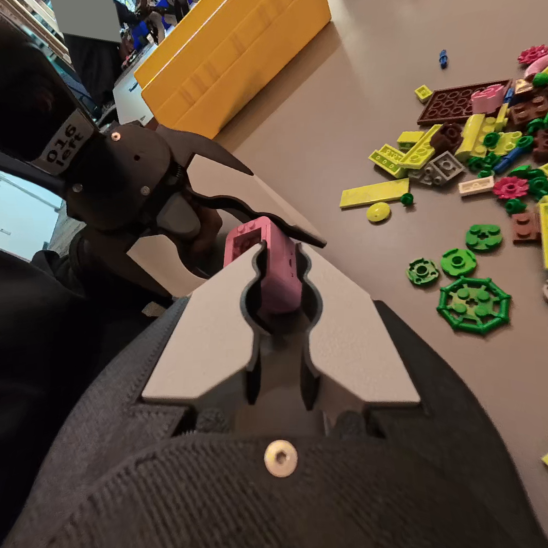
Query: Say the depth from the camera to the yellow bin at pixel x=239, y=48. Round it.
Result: 0.35 m
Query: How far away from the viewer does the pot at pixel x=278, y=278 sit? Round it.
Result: 0.15 m
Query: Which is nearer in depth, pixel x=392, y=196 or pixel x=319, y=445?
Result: pixel x=319, y=445
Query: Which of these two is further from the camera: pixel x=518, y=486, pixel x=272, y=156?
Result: pixel x=272, y=156
